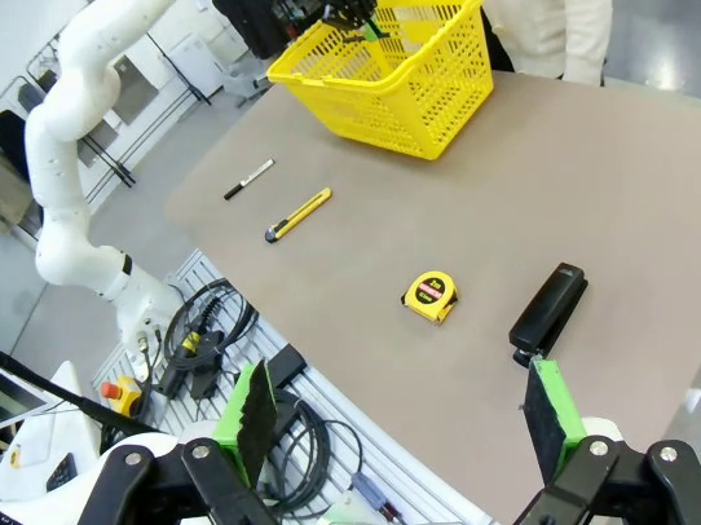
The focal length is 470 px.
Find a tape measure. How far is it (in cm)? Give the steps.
Pixel: (432, 298)
Endpoints: (419, 313), (445, 275)
Size in the image = √((445 - 419)² + (313 - 275)²) = 46 px
Real size ≈ 5.8 cm
Distance from the camera = focal length × real size / size in the image = 470 × 5.8 / 46 = 59.3 cm
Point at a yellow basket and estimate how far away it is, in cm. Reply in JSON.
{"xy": [400, 92], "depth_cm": 61.3}
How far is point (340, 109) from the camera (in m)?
0.763
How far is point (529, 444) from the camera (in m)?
0.426
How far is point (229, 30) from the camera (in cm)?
424.6
